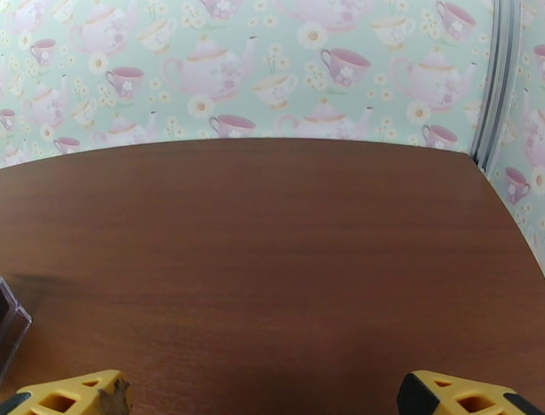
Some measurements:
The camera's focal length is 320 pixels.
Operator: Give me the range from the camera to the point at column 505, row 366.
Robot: 15.9 centimeters
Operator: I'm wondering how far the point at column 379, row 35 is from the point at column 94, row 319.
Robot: 45.3 centimeters
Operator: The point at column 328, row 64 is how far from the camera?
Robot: 39.0 centimeters
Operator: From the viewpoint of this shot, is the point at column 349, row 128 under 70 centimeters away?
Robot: Yes
